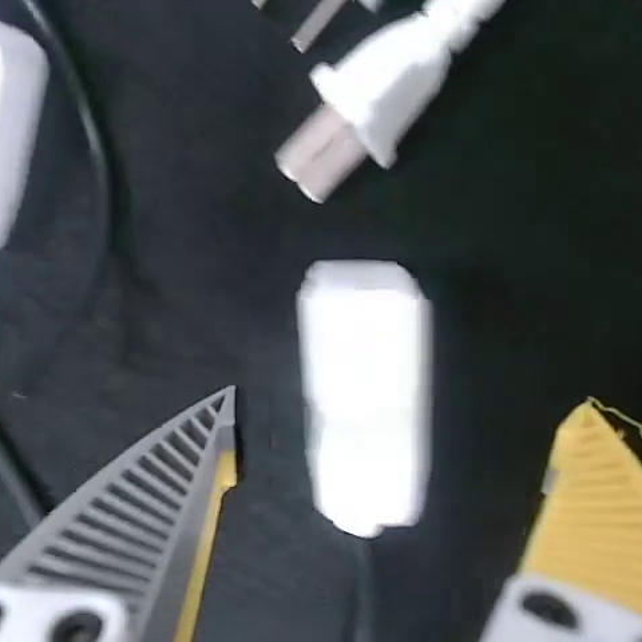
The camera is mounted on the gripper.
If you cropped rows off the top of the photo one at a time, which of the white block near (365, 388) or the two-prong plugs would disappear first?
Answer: the two-prong plugs
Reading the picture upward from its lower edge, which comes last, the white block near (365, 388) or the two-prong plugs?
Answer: the two-prong plugs
